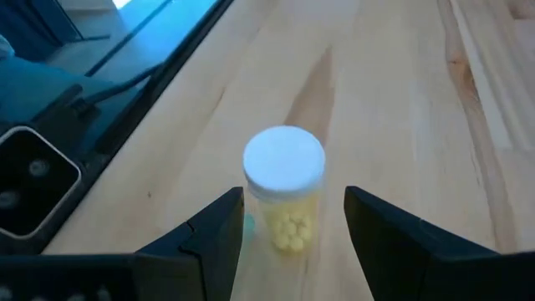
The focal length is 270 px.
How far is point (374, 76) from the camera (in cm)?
20.3
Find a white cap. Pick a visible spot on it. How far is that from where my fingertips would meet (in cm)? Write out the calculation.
Where the fingertips would meet: at (299, 196), depth ≈ 10.9 cm
White cap: at (282, 154), depth ≈ 8.9 cm
Ahead = object depth − fingertip depth = 8.9 − 10.9 = -2.0 cm
Right of the fingertips ≈ -0.7 cm
Down from the fingertips ≈ -1.7 cm
Distance = √(ahead² + right² + down²) = √((-2.0)² + (-0.7)² + (-1.7)²) = 2.7 cm
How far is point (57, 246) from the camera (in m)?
0.141
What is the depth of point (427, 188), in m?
0.142
